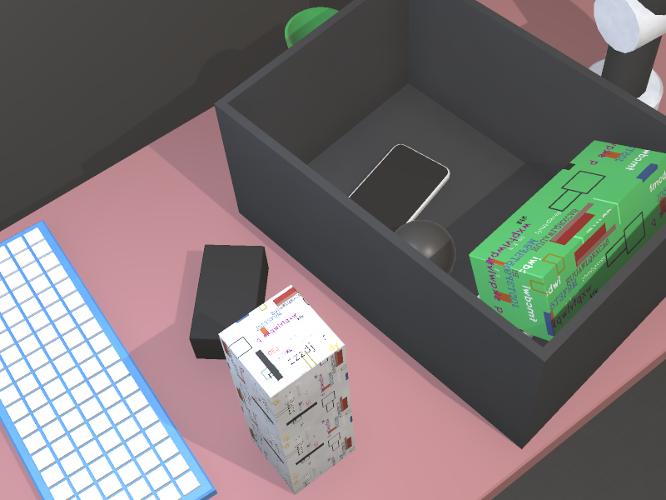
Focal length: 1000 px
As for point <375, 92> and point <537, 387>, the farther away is point <375, 92>.
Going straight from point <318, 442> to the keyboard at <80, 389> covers 0.246m.
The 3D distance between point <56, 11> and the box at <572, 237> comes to 0.677m.
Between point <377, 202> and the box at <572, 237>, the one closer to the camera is the box at <572, 237>.
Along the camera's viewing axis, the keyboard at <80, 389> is 0.928m out.
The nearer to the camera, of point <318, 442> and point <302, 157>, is point <318, 442>.
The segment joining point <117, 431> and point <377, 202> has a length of 0.347m.
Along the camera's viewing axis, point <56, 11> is 1.159m out.
